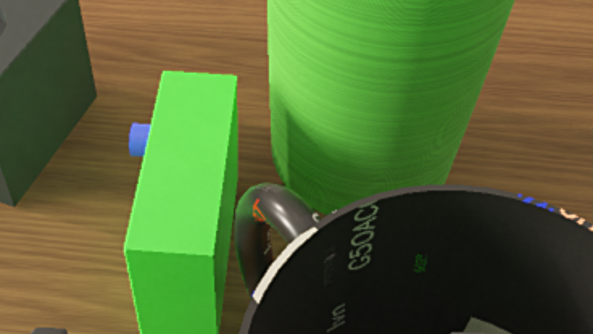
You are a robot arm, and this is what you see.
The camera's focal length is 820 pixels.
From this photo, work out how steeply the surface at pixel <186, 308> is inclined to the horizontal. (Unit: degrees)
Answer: about 90°
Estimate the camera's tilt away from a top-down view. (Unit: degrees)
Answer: about 39°
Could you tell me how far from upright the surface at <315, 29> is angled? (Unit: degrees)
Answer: about 2°
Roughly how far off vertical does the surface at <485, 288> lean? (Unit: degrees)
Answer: about 4°
